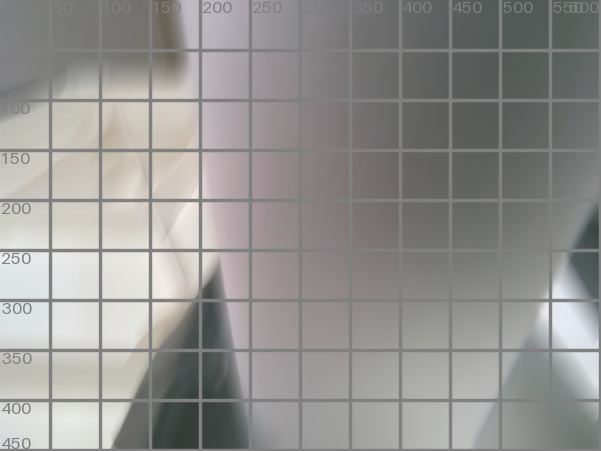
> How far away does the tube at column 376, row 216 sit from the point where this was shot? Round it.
0.05 m.
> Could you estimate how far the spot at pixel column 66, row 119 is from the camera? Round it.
0.39 m.
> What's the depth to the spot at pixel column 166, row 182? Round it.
0.26 m.
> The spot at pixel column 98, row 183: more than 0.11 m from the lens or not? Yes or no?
Yes.
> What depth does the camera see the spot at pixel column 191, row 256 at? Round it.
0.22 m.
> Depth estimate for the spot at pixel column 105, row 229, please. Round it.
0.23 m.
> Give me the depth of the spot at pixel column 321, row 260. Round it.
0.05 m.
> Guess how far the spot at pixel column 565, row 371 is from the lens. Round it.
0.06 m.
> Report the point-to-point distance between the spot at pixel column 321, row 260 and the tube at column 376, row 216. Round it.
0.01 m.
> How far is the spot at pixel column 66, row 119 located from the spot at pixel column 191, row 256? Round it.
0.27 m.
